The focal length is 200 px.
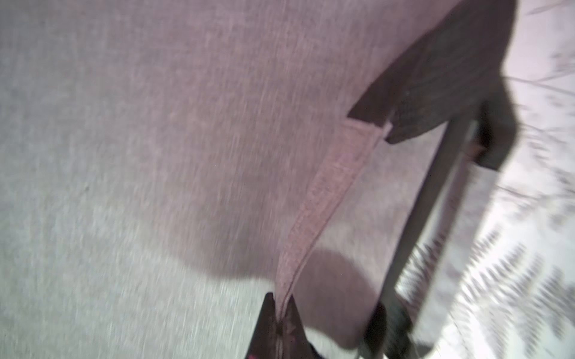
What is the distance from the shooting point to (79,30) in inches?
3.37

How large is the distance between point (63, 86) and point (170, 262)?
0.091 m

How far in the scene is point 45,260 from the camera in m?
0.108

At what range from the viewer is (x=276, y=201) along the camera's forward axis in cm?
9.7

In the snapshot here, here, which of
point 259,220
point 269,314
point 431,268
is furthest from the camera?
point 431,268

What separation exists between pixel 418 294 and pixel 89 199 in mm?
190

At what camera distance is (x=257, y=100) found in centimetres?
8.6

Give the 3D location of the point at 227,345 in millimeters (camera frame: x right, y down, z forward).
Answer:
(-31, 86, 114)

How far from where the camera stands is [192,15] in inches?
3.18

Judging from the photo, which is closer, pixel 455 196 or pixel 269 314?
pixel 269 314

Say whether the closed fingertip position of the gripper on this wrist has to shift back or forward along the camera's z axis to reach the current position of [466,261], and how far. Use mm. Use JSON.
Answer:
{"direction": "forward", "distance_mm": 23}

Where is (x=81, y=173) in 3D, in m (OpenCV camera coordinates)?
(-0.096, -0.006, 0.096)

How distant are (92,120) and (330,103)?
107 millimetres

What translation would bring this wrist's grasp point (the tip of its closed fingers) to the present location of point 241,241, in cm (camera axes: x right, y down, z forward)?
(-2.1, -2.3, 0.8)

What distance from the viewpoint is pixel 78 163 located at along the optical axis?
0.314 ft

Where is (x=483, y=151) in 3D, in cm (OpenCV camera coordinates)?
(10.3, -1.6, 10.1)

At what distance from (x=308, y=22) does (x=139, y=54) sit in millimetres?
72

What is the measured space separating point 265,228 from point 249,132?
4.5 centimetres

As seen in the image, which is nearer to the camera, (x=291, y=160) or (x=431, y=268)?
(x=291, y=160)

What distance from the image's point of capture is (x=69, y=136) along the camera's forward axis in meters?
0.094

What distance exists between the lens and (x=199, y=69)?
0.085 m

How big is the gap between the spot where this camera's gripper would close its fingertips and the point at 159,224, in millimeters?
69

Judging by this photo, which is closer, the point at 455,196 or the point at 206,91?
the point at 206,91

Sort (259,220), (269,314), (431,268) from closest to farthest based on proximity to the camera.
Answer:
(269,314)
(259,220)
(431,268)

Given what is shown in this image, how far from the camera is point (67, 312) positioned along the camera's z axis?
0.114m

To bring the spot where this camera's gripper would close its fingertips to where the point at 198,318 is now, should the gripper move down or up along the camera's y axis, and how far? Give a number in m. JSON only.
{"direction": "down", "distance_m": 0.020}

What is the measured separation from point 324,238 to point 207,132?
8.4 centimetres
